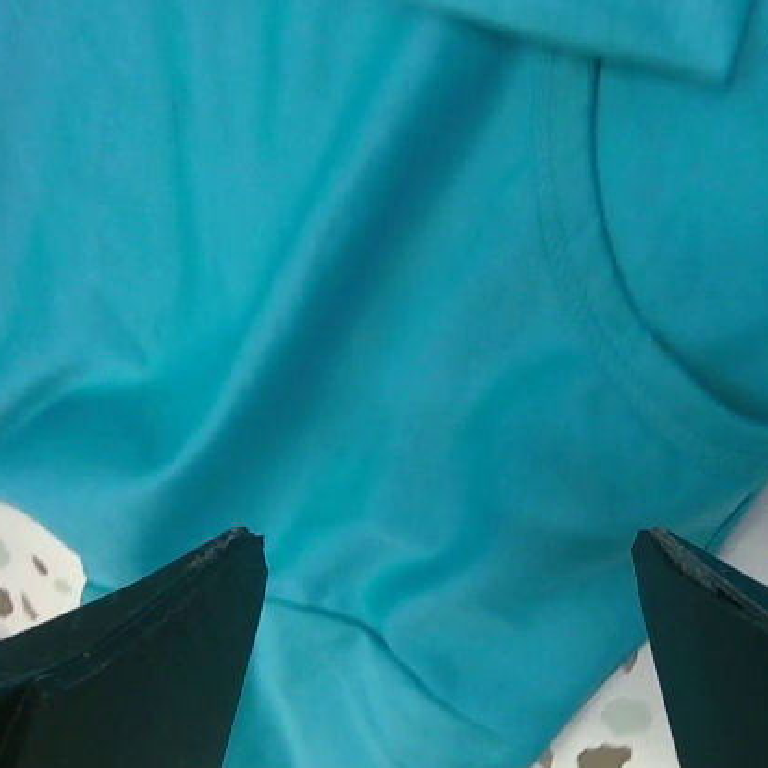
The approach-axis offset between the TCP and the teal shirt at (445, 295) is 7.8 cm.
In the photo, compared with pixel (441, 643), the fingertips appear higher.
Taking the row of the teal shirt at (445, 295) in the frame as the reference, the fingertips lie below it.
